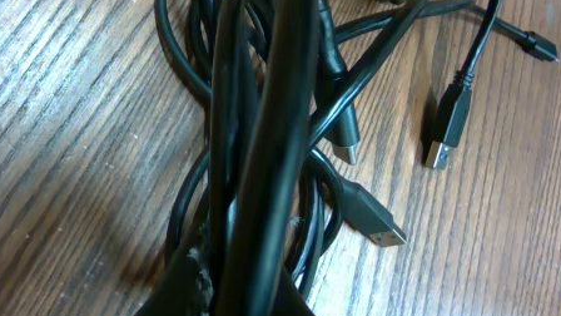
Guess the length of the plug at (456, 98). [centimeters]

Around 4.6 centimeters long.

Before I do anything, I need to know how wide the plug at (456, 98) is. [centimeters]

My estimate is 1.5 centimeters.

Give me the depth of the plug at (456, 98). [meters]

Somewhere near 0.198 meters.

